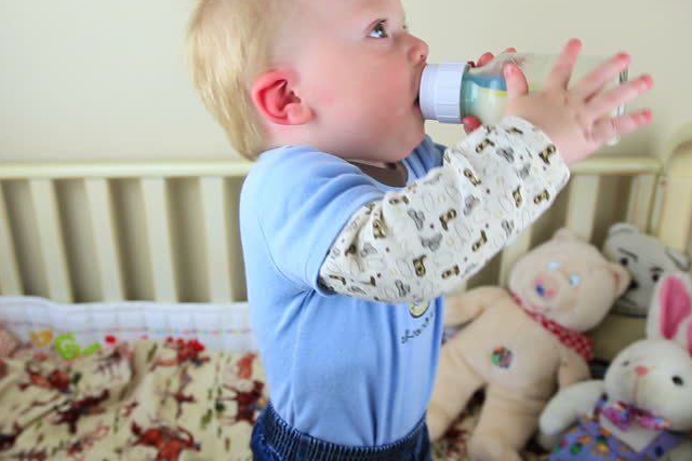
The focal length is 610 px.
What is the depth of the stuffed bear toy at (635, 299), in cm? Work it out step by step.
Opposite edges: (684, 253), (592, 373)
Physical size ≈ 28.8 cm
Apparent size = √((684 − 592)² + (373 − 253)²) = 151 px
Distance from the camera = focal length × physical size / apparent size = 610 × 28.8 / 151 = 116.3 cm
